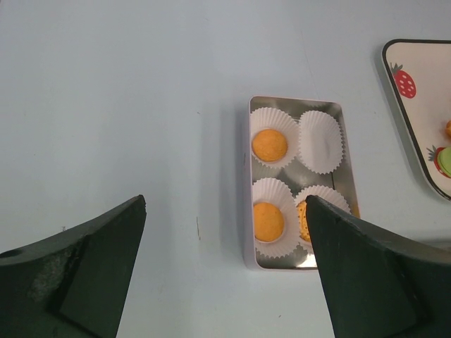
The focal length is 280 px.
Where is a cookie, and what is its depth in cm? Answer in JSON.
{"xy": [268, 217], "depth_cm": 30.7}
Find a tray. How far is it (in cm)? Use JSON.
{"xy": [417, 65], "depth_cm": 43.0}
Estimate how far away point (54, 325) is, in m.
0.074
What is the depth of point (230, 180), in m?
0.326
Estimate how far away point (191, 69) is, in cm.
37.4
